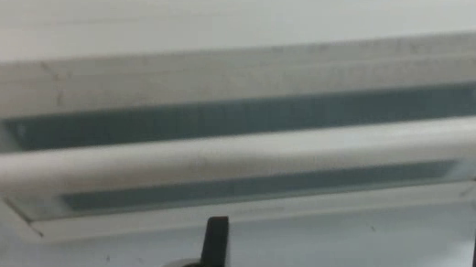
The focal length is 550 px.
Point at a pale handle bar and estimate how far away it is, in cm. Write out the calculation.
Position in the image: (256, 154)
Edges: (254, 134), (258, 176)
Span in the image = sqrt((258 - 254)^2 + (176 - 134)^2) = 42 px
Real span: about 2.3 cm
Distance = focal length * real span / span in the image = 550 * 2.3 / 42 = 30.1 cm
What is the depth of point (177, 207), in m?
0.488
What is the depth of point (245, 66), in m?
0.292
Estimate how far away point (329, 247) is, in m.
0.544
